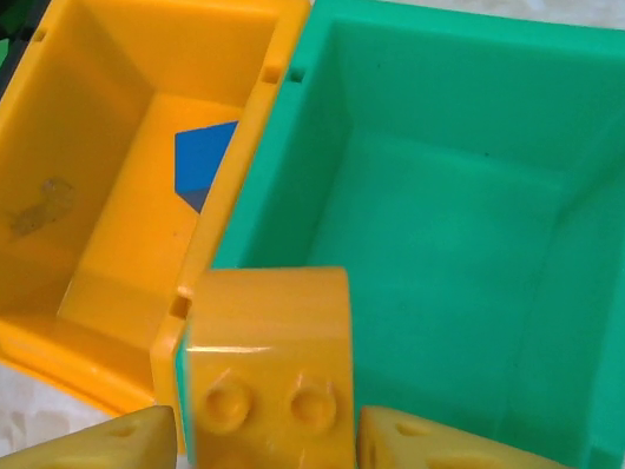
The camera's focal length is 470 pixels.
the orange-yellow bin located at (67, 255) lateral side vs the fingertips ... left
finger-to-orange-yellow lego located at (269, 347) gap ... 0.03 metres
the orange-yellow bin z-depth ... 0.25 metres
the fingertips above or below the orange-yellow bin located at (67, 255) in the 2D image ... below
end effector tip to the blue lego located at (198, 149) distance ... 0.15 metres
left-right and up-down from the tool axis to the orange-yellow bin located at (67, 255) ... left by 0.10 metres; down by 0.04 metres
